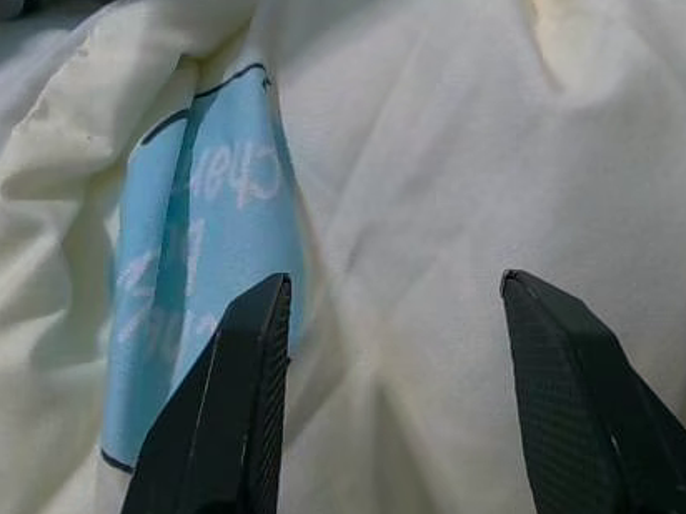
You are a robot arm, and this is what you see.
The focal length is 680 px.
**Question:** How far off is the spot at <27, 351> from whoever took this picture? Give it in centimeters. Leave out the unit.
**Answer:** 15.2

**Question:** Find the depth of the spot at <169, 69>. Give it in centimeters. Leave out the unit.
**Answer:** 17.1

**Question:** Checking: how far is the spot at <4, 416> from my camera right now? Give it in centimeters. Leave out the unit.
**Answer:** 15.0

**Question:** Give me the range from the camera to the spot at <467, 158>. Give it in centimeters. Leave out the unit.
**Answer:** 15.8

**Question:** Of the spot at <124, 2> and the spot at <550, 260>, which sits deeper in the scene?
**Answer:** spot at <124, 2>

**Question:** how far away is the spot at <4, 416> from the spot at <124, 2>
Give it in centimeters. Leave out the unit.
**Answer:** 10.9

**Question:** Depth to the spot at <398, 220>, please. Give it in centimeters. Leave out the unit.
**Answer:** 16.0

